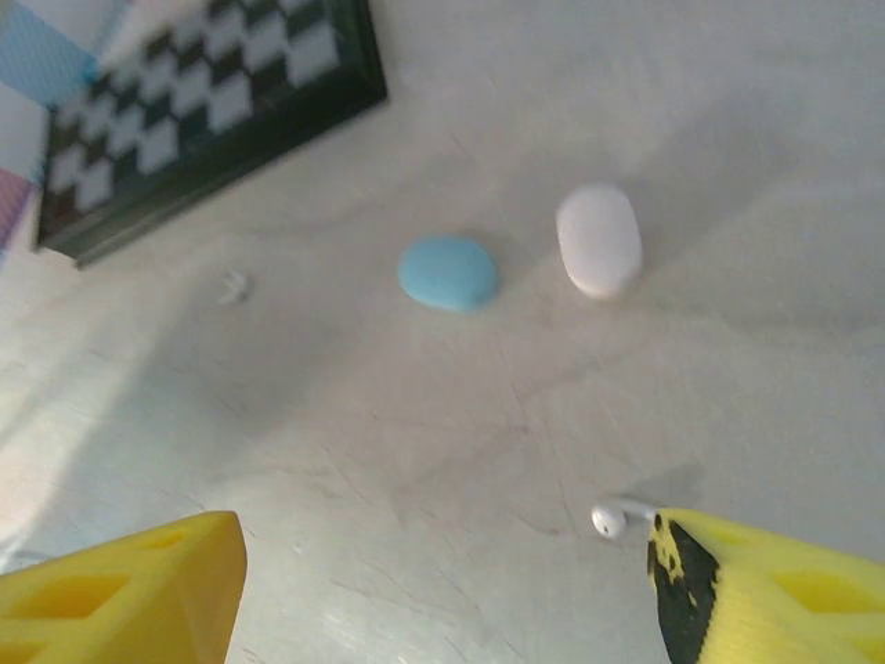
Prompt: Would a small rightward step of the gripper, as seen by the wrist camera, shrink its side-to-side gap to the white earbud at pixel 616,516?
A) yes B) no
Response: A

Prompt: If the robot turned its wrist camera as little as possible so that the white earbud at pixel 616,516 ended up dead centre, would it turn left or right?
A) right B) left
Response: A

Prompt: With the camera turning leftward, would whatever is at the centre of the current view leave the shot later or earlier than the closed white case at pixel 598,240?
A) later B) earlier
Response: A

